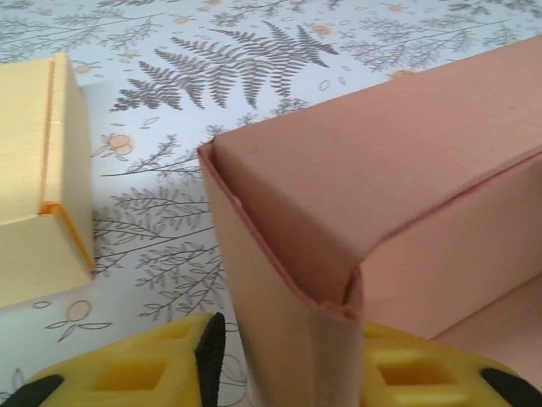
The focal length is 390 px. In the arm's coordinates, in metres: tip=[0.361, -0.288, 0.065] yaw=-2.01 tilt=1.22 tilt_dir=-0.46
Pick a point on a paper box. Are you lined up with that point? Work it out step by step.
Paper box: pixel (16, 235)
Spot straight below the gripper: (270, 331)
Offset right in the image ≈ -0.079 m
Offset up in the image ≈ 0.034 m
Image right, in the arm's axes = (cos(yaw), sin(yaw)) = (cos(-2.01), sin(-2.01)) = (-0.425, -0.905)
Image up, in the arm's axes = (-sin(yaw), cos(yaw)) = (0.905, -0.425)
Move = offset right × image right + offset up × image up = -0.079 × (-0.425, -0.905) + 0.034 × (0.905, -0.425) = (0.064, 0.057) m
New position = tip + move = (0.361, -0.288) + (0.064, 0.057) = (0.425, -0.231) m
Distance to move = √(0.064² + 0.057²) = 0.086 m
Lined up (within 0.02 m)? 0.086 ≥ 0.02, so no
